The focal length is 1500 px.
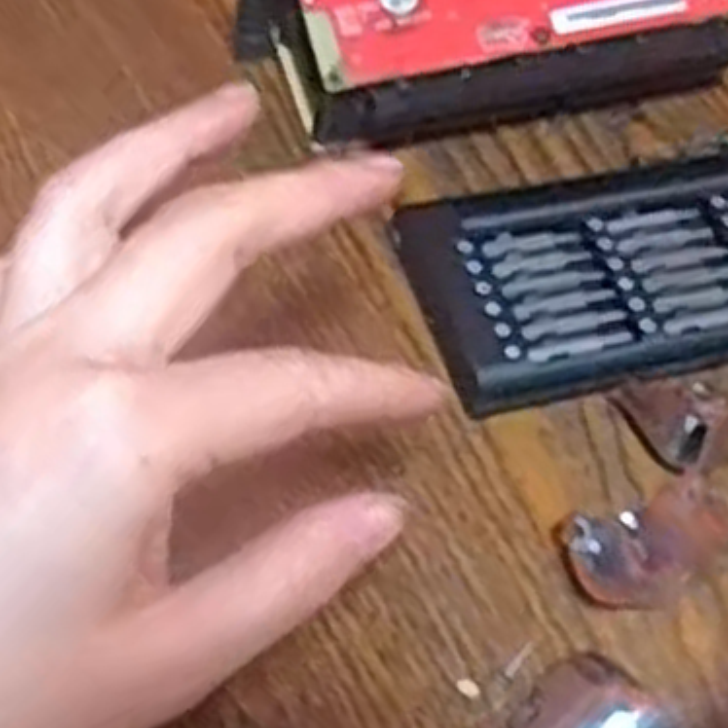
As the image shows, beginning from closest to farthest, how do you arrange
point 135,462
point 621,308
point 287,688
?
point 135,462 → point 287,688 → point 621,308

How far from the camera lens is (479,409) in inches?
13.90

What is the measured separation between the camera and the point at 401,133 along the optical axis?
0.397 m

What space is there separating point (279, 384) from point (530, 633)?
0.106 meters

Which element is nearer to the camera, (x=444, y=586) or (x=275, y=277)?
(x=444, y=586)

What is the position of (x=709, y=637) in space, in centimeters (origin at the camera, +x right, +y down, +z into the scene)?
(7.7, 6.1, 32.9)

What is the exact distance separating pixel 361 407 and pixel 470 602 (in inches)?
3.17

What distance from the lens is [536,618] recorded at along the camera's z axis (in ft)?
1.078

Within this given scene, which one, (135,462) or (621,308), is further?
(621,308)

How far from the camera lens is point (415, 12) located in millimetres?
387

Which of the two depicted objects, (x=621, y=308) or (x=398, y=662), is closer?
(x=398, y=662)

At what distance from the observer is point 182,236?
26.0cm

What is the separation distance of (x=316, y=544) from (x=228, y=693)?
67 mm

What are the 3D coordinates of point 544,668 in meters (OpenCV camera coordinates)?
(0.039, 0.066, 0.320)

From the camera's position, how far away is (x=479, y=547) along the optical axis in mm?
338

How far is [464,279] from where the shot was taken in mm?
367

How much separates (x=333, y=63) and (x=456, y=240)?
54 millimetres

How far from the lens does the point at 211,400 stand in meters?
0.244

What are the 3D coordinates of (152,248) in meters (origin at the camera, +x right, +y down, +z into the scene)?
(-0.036, -0.019, 0.260)

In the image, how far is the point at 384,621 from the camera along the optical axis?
32.4 cm

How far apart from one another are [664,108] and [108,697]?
258 millimetres

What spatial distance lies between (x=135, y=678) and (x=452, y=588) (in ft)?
0.343

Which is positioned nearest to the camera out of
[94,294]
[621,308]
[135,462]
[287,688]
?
[135,462]
